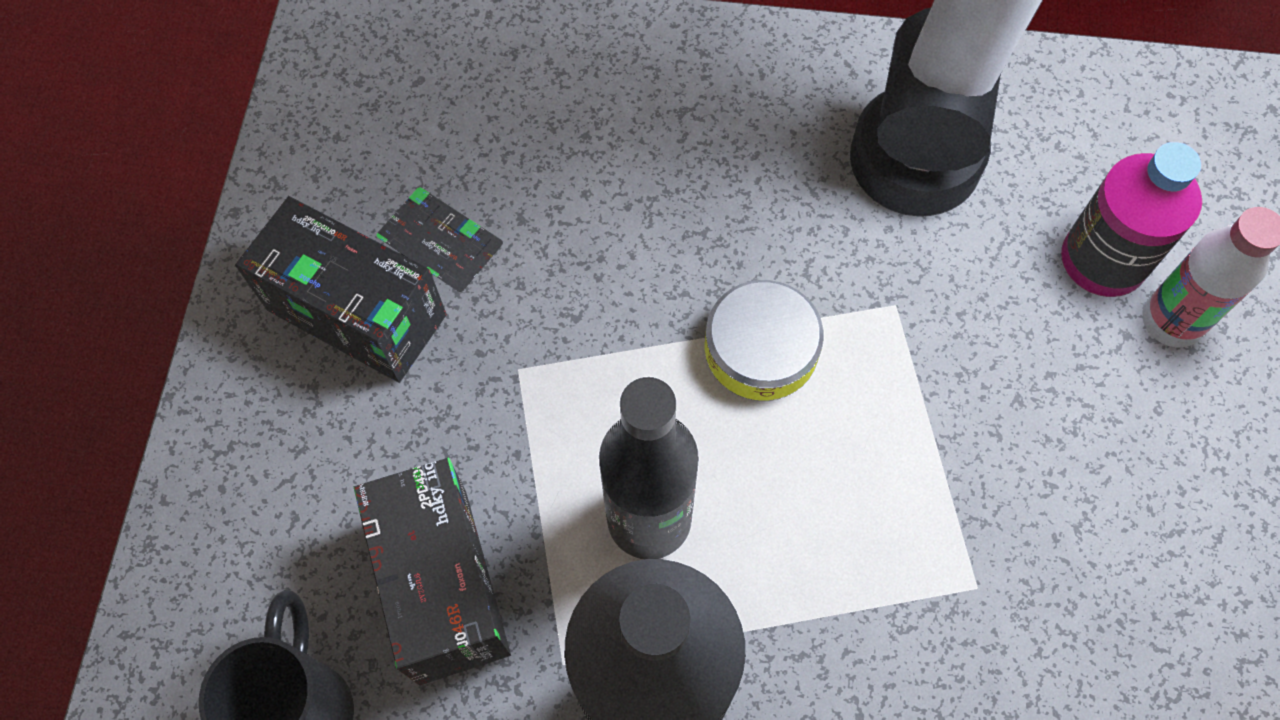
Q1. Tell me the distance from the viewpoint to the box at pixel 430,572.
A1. 74.8 cm

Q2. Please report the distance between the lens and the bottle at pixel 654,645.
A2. 50.1 cm

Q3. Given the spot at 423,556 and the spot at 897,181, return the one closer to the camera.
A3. the spot at 423,556

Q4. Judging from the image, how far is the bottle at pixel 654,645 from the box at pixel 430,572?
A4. 28.3 cm

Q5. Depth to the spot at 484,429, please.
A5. 86.8 cm

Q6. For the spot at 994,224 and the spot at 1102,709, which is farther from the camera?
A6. the spot at 994,224

